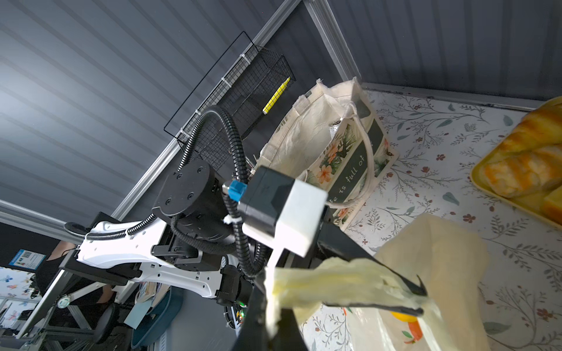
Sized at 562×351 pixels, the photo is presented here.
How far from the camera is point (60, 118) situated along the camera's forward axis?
1.668ft

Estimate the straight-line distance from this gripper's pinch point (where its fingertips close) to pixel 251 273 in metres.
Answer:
0.099

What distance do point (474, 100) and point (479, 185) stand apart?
0.231 meters

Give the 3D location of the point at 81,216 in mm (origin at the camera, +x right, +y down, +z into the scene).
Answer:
(-596, 134, 619)

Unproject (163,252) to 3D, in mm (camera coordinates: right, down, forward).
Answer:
(-147, 105, 271)

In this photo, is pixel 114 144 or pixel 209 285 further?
pixel 114 144

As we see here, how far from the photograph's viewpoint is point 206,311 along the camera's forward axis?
683mm

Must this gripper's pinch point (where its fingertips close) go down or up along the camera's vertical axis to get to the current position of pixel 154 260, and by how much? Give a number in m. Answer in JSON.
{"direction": "down", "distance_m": 0.071}

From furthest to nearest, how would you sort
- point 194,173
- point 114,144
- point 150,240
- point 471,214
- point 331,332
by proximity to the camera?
point 114,144 > point 331,332 > point 471,214 > point 150,240 > point 194,173

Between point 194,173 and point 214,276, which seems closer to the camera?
point 194,173

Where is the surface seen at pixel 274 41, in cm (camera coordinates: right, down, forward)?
(1.3, -39.2, 63.7)

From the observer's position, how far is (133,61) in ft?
1.704

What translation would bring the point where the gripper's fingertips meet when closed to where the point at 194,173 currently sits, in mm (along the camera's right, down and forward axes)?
(-76, -48, 103)

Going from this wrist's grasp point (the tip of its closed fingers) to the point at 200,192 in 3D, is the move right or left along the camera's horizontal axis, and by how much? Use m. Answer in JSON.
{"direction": "left", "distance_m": 0.062}

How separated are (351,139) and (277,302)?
0.424m

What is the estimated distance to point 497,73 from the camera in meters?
0.431

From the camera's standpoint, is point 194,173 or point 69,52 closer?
point 194,173

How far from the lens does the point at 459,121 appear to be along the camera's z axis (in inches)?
18.38

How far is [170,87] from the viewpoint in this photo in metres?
0.573

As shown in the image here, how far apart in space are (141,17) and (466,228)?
0.837m

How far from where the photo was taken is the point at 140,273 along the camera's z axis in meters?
0.406

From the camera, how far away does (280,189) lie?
0.363 ft

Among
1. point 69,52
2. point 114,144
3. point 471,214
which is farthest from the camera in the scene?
point 114,144

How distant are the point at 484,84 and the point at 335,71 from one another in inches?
17.01

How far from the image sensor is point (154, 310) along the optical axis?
0.780 metres

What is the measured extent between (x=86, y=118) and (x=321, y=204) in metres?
0.688

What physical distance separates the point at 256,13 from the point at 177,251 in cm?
63.1
